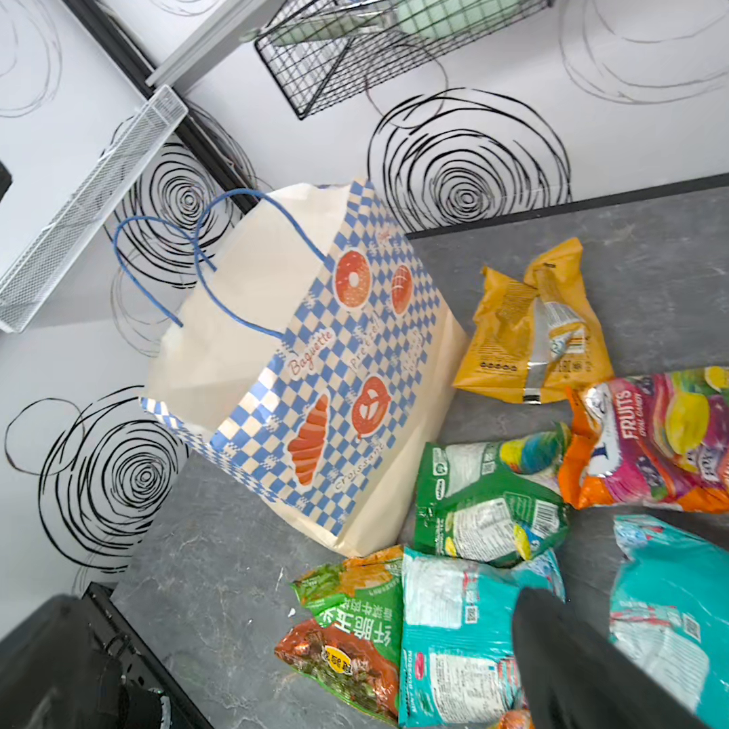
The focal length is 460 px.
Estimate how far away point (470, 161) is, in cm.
67.7
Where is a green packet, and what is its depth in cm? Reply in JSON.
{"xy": [491, 509], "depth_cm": 39.7}
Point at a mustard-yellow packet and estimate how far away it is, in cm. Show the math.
Pixel: (537, 353)
Edges: (508, 277), (539, 402)
Size in the image = sqrt((539 - 508)^2 + (402 - 277)^2) = 129 px
True size ≈ 14.2 cm
Distance from the camera = focal length * true size / size in the image = 460 * 14.2 / 129 = 50.6 cm
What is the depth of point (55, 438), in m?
0.76
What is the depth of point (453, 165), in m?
0.70
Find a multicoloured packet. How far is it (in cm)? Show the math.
Pixel: (673, 444)
Edges: (665, 373), (683, 508)
Size in the image = sqrt((683 - 665)^2 + (508 - 373)^2) = 136 px
True size ≈ 10.4 cm
Distance from the camera = focal length * true size / size in the image = 460 * 10.4 / 136 = 35.2 cm
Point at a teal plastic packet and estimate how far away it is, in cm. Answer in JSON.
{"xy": [460, 681], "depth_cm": 34.4}
